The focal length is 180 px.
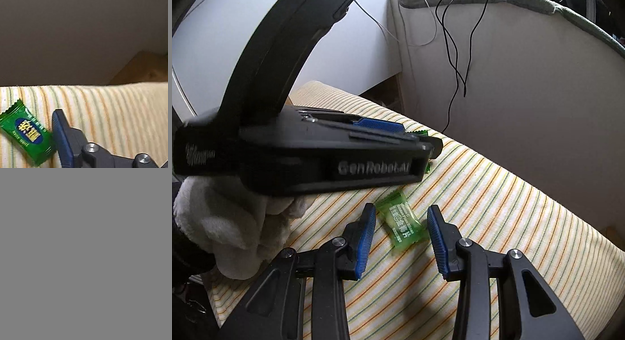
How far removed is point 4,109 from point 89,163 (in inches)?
2.99

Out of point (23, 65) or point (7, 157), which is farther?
point (23, 65)

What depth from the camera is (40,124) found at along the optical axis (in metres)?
0.120

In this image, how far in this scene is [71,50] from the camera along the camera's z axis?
1.926 feet

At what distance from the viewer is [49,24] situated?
46.1 cm

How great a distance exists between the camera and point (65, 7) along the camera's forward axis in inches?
16.87

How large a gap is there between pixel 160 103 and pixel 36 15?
0.358m

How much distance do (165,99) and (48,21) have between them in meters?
0.359

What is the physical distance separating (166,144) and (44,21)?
402mm

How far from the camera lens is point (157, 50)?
78.1 centimetres

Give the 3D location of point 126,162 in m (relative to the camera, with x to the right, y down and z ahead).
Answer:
(0.024, 0.038, 0.082)

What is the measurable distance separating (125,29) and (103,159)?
0.565 meters

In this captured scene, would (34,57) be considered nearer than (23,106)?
No

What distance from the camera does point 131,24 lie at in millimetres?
572

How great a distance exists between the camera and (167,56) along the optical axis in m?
0.863

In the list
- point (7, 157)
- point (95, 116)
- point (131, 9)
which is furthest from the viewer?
point (131, 9)

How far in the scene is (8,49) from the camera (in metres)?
0.489

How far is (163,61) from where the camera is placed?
82.2cm

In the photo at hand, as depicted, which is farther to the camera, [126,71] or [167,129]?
[126,71]

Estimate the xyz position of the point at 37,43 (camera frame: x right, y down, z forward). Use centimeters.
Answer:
(-13.5, -12.0, 50.8)

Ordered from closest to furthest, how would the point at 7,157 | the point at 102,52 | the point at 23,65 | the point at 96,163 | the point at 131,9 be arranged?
the point at 96,163
the point at 7,157
the point at 131,9
the point at 23,65
the point at 102,52

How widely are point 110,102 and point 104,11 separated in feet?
1.253

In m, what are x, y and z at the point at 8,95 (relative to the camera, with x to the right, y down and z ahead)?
(-0.057, 0.010, 0.128)
